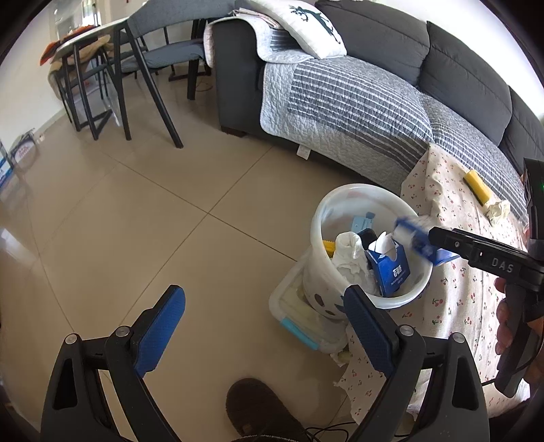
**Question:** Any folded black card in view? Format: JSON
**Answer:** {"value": false}

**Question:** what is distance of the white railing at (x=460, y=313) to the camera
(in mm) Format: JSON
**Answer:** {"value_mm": null}

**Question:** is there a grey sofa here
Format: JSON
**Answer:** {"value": true}

